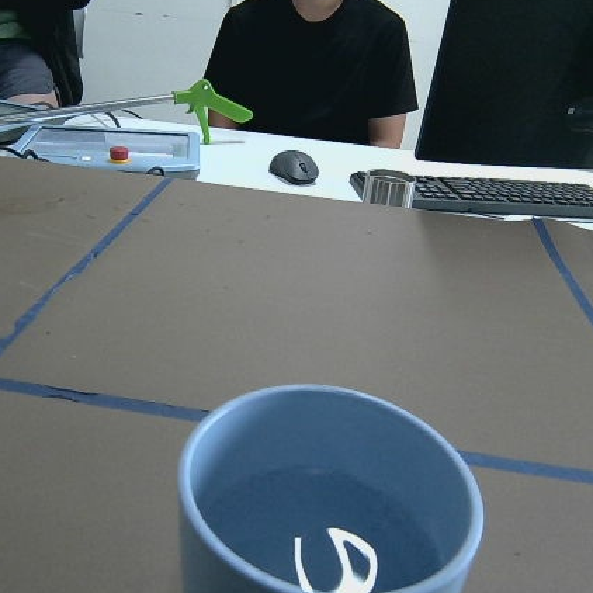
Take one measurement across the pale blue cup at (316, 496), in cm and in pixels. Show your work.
Physical span: about 7.6 cm
Opposite edges: (180, 496), (479, 496)
Span in the image = 479 - 180 = 299 px
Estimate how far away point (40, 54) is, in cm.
170.8
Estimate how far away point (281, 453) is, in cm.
20.7
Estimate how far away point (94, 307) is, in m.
0.450
